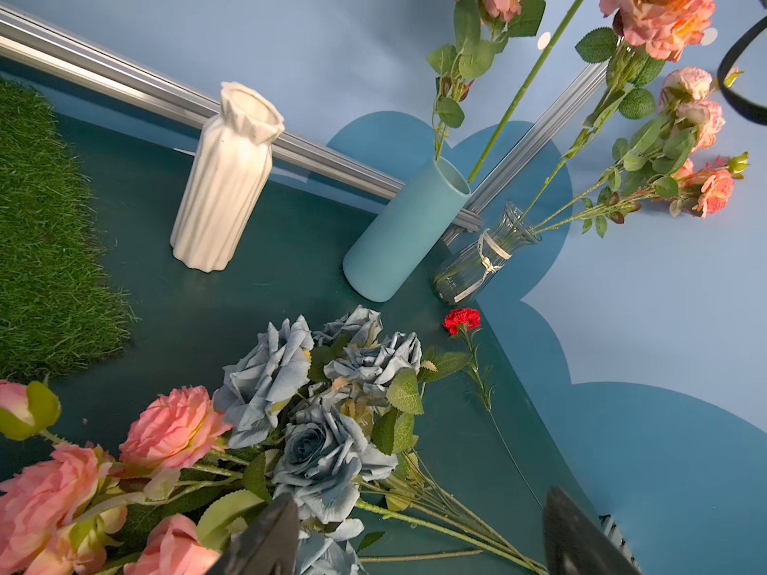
<question>need to line up on the thin stem at pixel <473, 552>, how much each way</question>
<answer>Right by 63 millimeters; down by 329 millimeters.</answer>
<question>How far ahead along the tool axis is the blue vase at pixel <387, 252> from the TCP?</question>
<answer>~376 millimeters.</answer>
<question>Which side of the fingers is the pink rose at pixel <173, 434> on, and how far over?</question>
<answer>Left by 161 millimeters.</answer>
<question>Based on this wrist cam shot, is the blue vase at pixel <387, 252> left of where the TCP is now?</question>
<answer>Yep.</answer>
<question>how far do I still have to push forward to be even with the thin stem at pixel <473, 552></question>
<answer>~161 millimeters.</answer>
<question>Where along the depth axis is the pink rose at pixel <173, 434>, counting from the camera?</question>
<answer>~208 millimeters.</answer>
